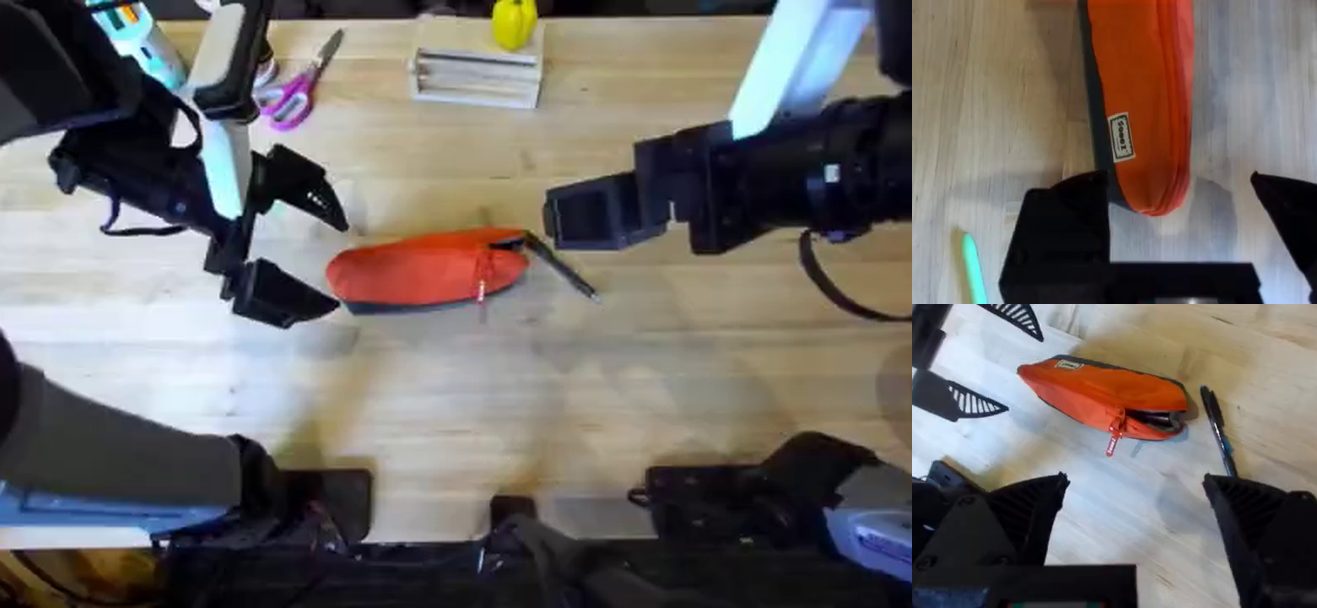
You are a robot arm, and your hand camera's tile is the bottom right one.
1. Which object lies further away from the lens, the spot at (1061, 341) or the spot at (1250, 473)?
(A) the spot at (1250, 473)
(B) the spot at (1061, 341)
(B)
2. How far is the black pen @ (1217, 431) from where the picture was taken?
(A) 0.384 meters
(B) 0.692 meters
(A)
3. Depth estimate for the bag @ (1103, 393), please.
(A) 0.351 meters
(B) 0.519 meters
(A)
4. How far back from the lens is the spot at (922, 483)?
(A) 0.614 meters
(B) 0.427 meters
(B)
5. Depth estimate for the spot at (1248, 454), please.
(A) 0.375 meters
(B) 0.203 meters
(A)
